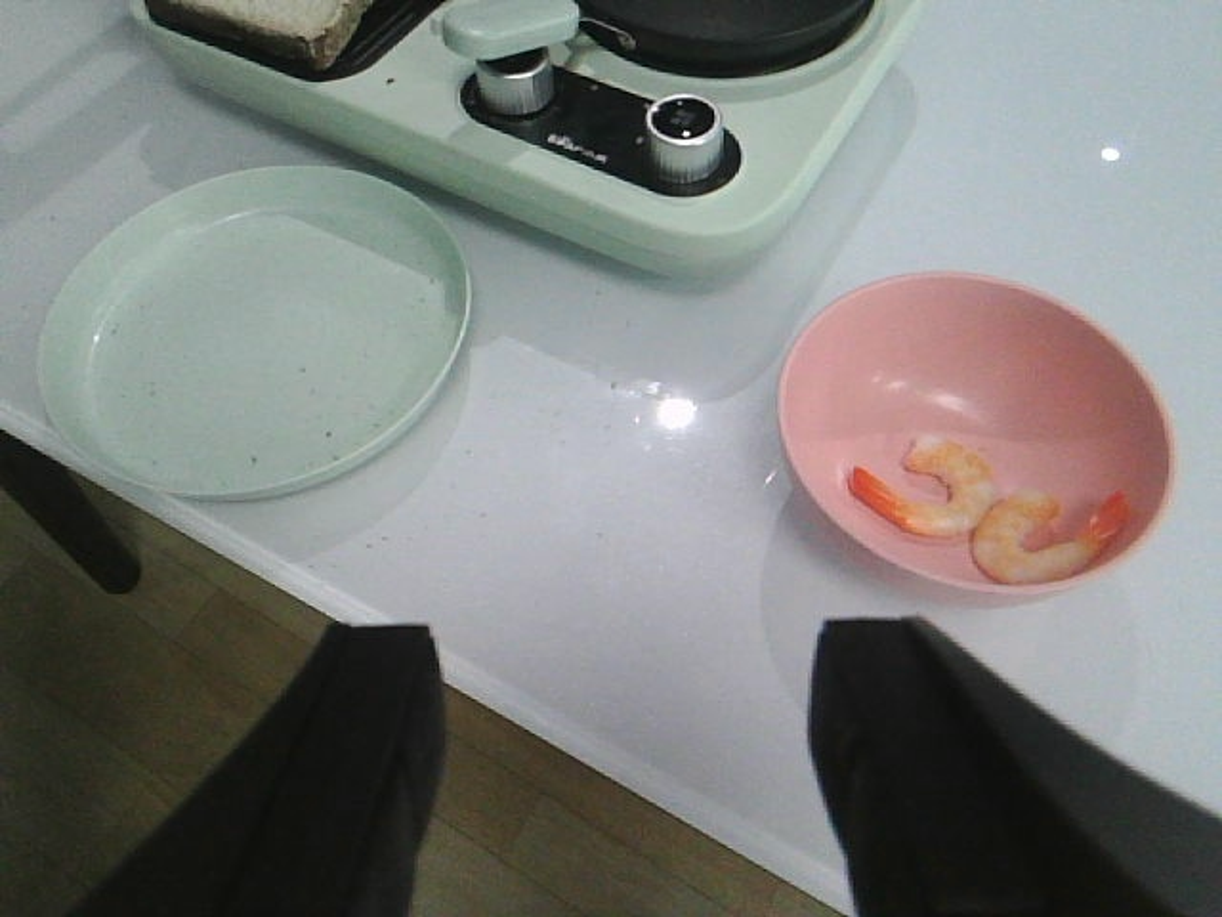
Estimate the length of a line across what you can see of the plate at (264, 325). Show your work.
Real size ≈ 18.4 cm
Edges: (45, 404), (465, 264)
Apparent size = sqrt((465 - 45)^2 + (404 - 264)^2) = 443 px
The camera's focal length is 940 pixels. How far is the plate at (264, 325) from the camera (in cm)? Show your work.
Depth = focal length * real size / apparent size = 940 * 18.4 / 443 = 39.0 cm
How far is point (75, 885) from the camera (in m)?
1.06
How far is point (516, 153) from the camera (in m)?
0.41
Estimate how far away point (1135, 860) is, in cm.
6.8
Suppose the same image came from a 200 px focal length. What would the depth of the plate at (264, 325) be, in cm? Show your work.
Depth = focal length * real size / apparent size = 200 * 18.4 / 443 = 8.3 cm
